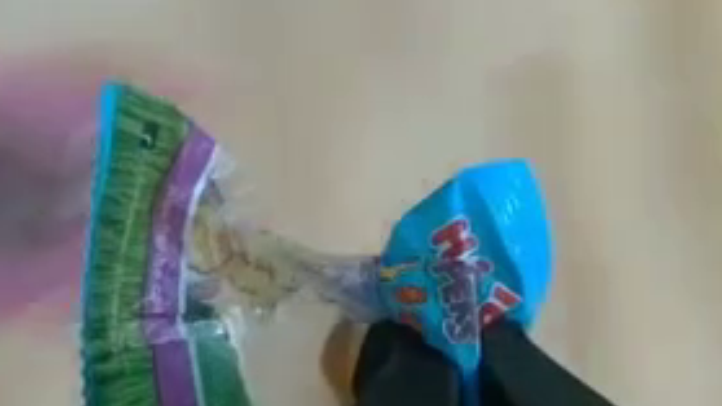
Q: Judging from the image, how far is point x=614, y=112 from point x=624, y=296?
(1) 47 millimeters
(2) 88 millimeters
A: (1)
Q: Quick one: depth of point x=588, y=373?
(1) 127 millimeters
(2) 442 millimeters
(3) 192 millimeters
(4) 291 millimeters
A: (3)
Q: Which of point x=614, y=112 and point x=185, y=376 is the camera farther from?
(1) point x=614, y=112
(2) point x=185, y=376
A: (1)
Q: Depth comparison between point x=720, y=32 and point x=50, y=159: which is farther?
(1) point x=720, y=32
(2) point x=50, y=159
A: (1)
